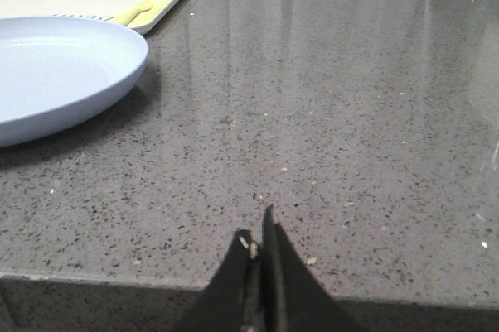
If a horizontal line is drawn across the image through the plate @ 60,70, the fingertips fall below it.
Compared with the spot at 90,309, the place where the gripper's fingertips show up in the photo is higher.
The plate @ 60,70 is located 0.31 metres from the end effector's fingertips.
